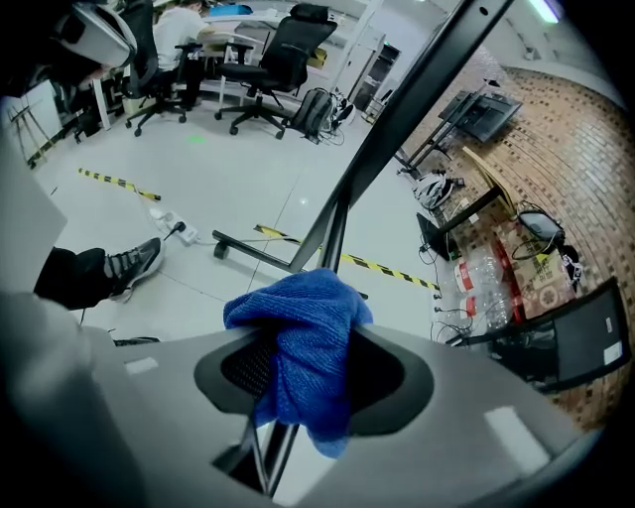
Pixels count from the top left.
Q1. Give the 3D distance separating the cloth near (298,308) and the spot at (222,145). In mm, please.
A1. 1091

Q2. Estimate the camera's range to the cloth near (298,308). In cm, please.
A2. 7.7

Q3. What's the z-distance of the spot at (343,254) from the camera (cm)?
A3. 65.2

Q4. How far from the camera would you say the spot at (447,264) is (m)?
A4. 1.013

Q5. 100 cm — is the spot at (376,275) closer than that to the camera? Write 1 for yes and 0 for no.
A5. 1

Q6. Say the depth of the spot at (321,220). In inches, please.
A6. 10.1

